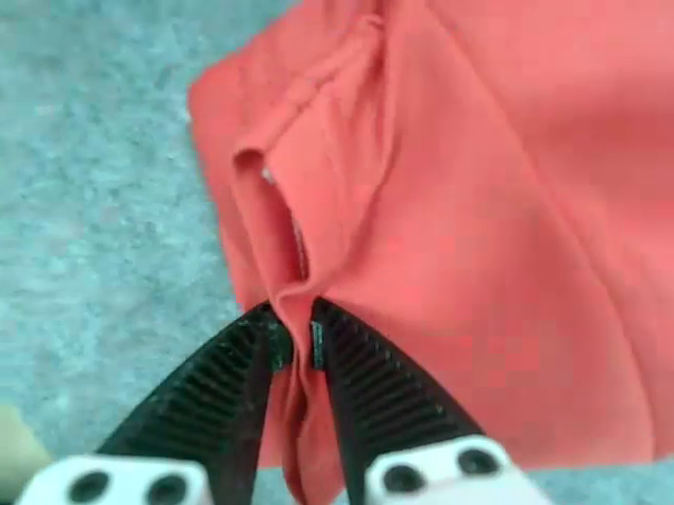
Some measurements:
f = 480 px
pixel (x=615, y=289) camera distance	121 mm
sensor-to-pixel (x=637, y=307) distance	123 mm
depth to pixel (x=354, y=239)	110 mm
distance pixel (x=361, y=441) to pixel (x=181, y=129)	71 mm
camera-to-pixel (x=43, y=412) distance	128 mm
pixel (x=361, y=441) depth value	84 mm
